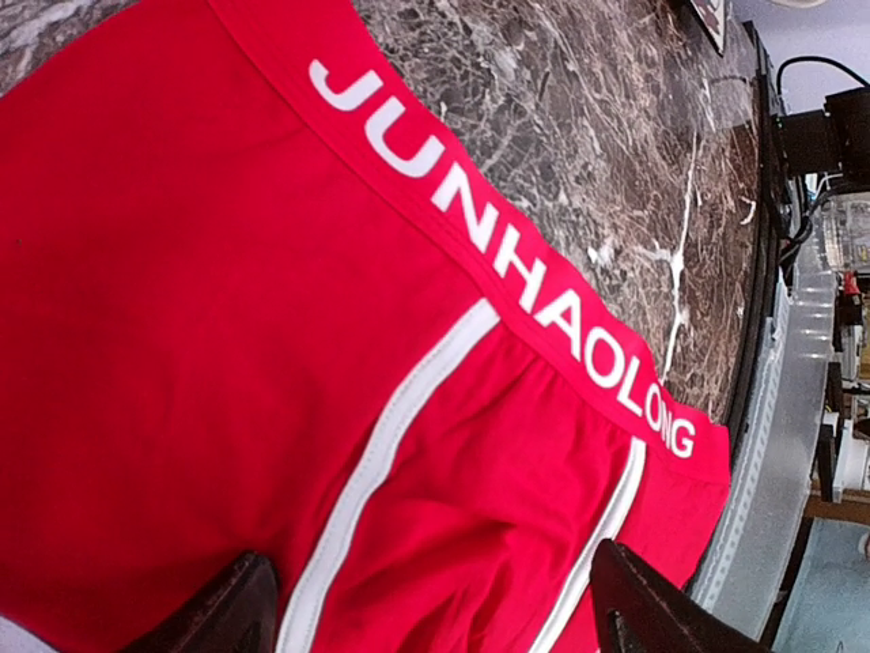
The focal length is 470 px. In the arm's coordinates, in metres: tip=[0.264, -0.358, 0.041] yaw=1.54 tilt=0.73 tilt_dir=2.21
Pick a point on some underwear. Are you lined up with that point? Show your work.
Underwear: at (291, 343)
Spot straight below the gripper: (391, 546)
Error right in the picture: about -0.024 m
Error up in the picture: about 0.051 m
Picture right, in the arm's axes = (cos(yaw), sin(yaw)) = (cos(1.54), sin(1.54)) = (0.031, 1.000)
Picture up, in the arm's axes = (-sin(yaw), cos(yaw)) = (-1.000, 0.031)
Move = error right * picture right + error up * picture up = -0.024 * (0.031, 1.000) + 0.051 * (-1.000, 0.031) = (-0.052, -0.022) m
New position = tip + move = (0.264, -0.358) + (-0.052, -0.022) = (0.212, -0.380) m
Distance to move = sqrt((-0.052)^2 + (-0.022)^2) = 0.056 m
Lined up (within 0.02 m)? 0.056 >= 0.02, so no
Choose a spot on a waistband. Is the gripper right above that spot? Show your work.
Waistband: at (316, 53)
Spot straight below the gripper: (391, 546)
Error right in the picture: about -0.020 m
Error up in the picture: about 0.119 m
Picture right, in the arm's axes = (cos(yaw), sin(yaw)) = (cos(1.54), sin(1.54)) = (0.031, 1.000)
Picture up, in the arm's axes = (-sin(yaw), cos(yaw)) = (-1.000, 0.031)
Move = error right * picture right + error up * picture up = -0.020 * (0.031, 1.000) + 0.119 * (-1.000, 0.031) = (-0.120, -0.016) m
New position = tip + move = (0.264, -0.358) + (-0.120, -0.016) = (0.144, -0.374) m
Distance to move = sqrt((-0.120)^2 + (-0.016)^2) = 0.121 m
Lined up (within 0.02 m)? 0.121 >= 0.02, so no
